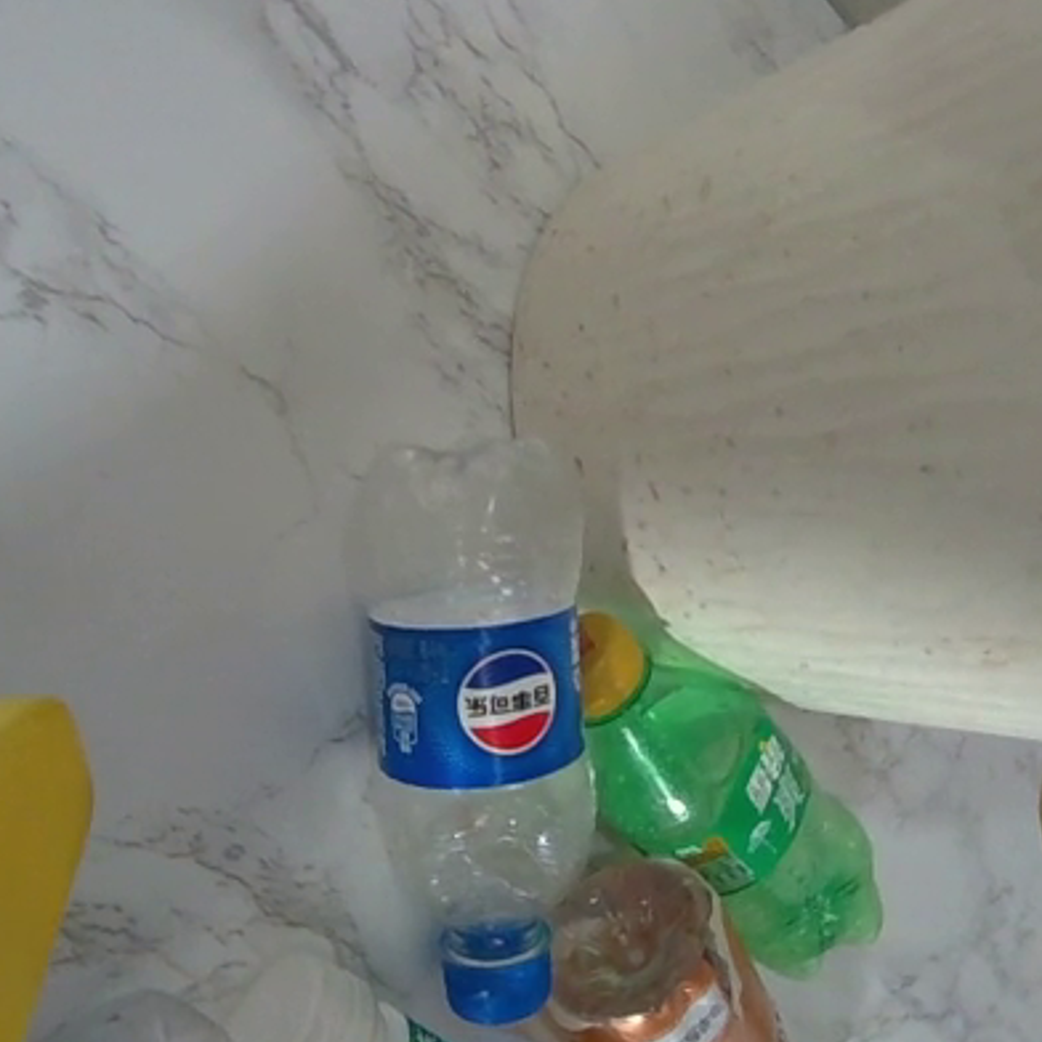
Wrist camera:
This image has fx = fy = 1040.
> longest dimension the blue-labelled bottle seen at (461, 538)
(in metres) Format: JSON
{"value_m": 0.155}
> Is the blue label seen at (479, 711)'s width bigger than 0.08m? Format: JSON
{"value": false}
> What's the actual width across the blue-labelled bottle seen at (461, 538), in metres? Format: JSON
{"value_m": 0.053}
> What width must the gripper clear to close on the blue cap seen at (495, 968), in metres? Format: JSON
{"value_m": 0.029}
